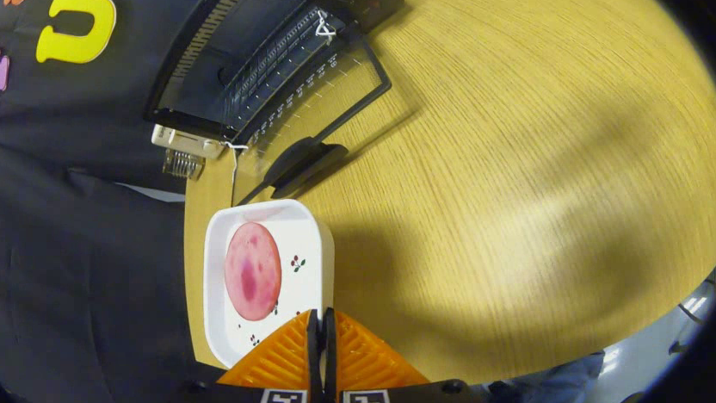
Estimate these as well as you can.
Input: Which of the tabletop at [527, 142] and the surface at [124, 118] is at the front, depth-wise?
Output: tabletop at [527, 142]
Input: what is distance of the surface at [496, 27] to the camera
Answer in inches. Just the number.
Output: 6.9
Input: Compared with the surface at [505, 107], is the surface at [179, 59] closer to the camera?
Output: Nope
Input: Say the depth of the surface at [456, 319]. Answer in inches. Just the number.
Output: 6.9
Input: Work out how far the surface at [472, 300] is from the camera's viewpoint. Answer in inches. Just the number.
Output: 6.8
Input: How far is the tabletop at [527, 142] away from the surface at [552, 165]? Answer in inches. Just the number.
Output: 1.0
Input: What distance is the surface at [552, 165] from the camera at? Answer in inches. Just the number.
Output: 5.8
